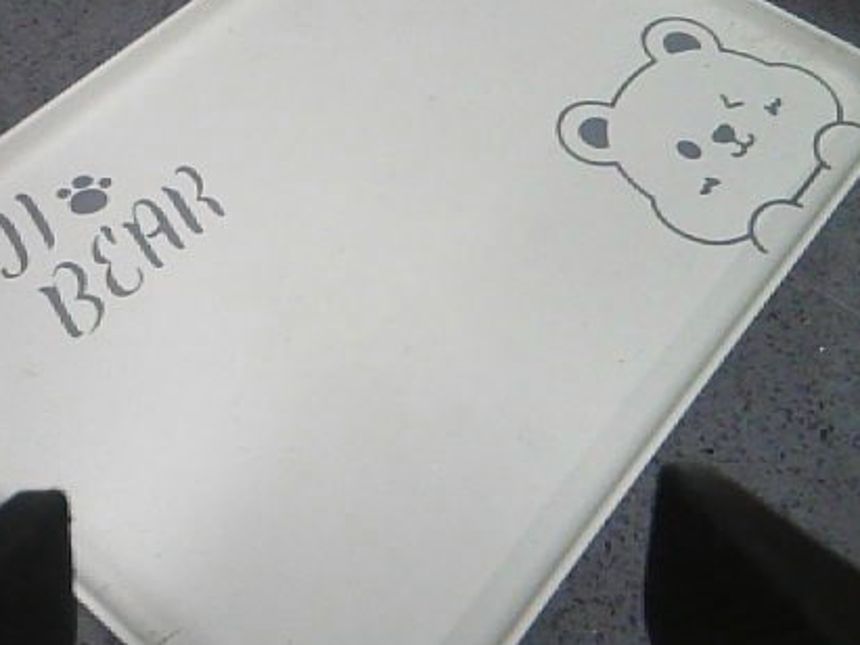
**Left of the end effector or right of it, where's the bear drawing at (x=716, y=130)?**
Right.

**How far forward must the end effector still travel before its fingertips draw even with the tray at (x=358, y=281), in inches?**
10.2 in.

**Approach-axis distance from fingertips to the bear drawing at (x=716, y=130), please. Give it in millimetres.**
324 mm.

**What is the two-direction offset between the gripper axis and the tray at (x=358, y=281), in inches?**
0.2 in right / 2.7 in down.

